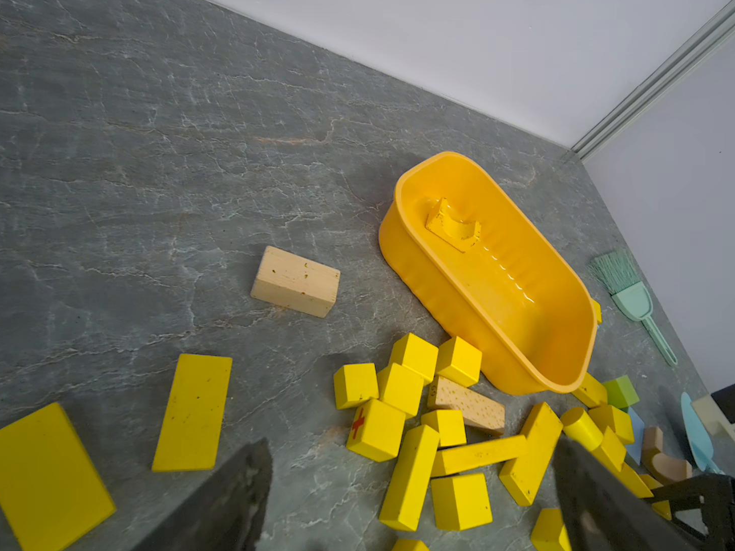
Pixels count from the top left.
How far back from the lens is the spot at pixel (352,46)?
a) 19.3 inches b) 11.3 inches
a
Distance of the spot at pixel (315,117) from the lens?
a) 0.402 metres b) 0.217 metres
a
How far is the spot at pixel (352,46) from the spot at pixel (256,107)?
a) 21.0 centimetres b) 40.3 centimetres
a
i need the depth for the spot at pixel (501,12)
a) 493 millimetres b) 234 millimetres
a
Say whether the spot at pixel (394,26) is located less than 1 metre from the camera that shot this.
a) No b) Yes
b
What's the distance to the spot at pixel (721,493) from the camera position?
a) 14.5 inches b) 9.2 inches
b
